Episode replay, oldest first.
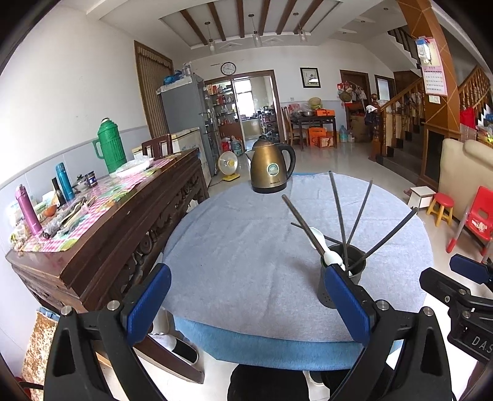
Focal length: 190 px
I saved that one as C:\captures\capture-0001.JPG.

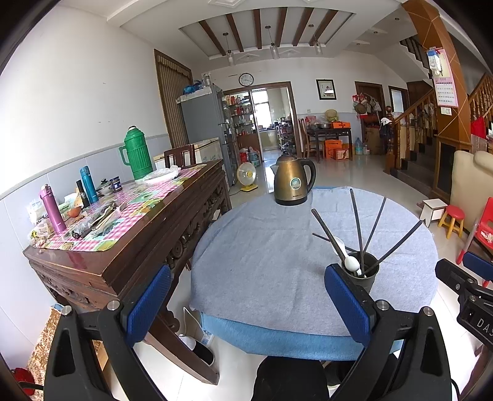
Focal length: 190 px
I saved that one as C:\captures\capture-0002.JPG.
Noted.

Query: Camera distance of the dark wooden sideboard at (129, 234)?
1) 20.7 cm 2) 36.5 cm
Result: 2
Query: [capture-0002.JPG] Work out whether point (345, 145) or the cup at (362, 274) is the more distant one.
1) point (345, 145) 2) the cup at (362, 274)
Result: 1
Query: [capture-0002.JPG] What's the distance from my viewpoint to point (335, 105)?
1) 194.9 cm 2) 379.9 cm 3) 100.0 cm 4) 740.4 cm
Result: 2
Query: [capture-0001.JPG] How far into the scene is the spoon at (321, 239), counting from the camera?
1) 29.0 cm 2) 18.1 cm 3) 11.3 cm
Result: 1
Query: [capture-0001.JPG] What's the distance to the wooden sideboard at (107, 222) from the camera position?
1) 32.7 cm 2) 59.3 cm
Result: 1
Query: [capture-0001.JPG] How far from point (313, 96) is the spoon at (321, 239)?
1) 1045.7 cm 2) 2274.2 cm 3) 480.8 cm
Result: 3
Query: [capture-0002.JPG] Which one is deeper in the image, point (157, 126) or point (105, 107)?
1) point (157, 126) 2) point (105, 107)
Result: 1
